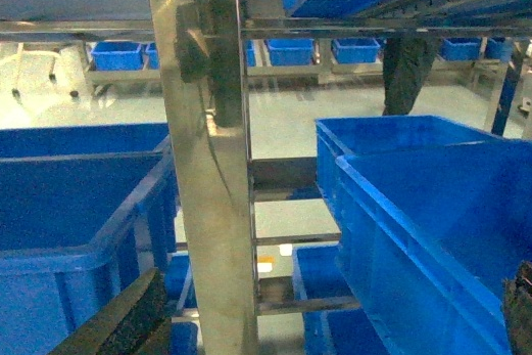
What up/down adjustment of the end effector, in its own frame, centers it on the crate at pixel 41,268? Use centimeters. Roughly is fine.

Shift 15 cm down.

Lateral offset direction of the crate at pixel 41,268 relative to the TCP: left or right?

Left.

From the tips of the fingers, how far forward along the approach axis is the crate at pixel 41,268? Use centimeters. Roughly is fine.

Around 17 cm forward.

